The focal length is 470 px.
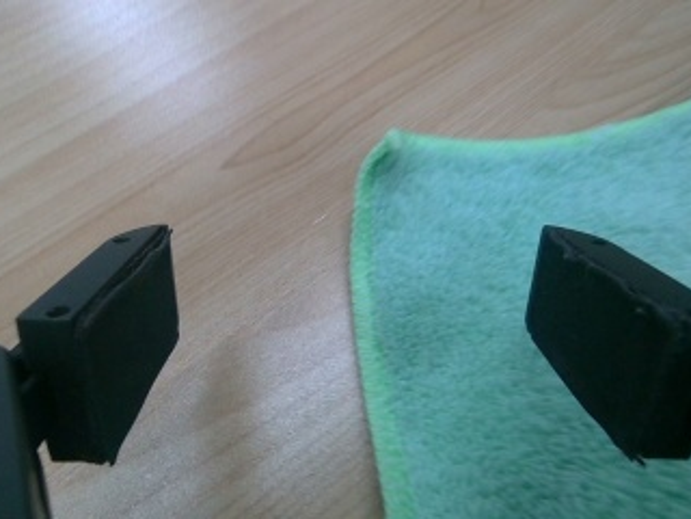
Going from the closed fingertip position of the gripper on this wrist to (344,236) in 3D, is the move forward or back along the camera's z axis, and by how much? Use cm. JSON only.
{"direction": "forward", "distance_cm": 3.0}

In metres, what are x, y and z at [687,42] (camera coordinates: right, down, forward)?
(0.130, -0.083, 0.183)

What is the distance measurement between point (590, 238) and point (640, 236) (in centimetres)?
6.7

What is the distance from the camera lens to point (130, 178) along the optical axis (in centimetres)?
15.2

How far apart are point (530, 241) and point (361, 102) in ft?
0.25

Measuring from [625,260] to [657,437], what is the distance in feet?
0.09

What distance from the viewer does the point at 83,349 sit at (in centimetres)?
6.4

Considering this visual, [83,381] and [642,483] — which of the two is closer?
[83,381]

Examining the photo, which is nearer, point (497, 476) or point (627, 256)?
point (627, 256)

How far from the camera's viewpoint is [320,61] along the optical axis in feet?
0.58

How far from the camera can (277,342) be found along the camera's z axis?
0.417 ft

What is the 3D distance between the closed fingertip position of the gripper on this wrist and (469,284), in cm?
3.8

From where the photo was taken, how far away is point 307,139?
160mm

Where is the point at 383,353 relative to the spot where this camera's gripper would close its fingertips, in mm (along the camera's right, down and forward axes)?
(5, 19, 13)

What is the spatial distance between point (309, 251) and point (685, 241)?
0.365 feet

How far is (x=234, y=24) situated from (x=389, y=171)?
0.10m

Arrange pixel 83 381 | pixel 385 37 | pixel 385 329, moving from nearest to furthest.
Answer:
pixel 83 381, pixel 385 329, pixel 385 37

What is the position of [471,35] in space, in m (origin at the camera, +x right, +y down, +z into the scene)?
(0.049, -0.087, 0.184)

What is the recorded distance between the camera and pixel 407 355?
12.6cm

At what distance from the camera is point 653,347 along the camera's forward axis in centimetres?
6.9

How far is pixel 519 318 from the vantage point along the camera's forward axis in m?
0.13

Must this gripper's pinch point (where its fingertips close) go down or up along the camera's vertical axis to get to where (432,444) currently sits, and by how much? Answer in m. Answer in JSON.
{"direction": "down", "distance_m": 0.039}

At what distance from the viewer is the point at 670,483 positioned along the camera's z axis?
0.334 feet

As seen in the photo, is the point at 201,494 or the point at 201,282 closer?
the point at 201,494

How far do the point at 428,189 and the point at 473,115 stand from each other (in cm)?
3.6

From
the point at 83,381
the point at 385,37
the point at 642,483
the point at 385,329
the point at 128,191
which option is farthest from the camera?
the point at 385,37

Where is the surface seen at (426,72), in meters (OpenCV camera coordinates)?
(0.030, -0.070, 0.175)
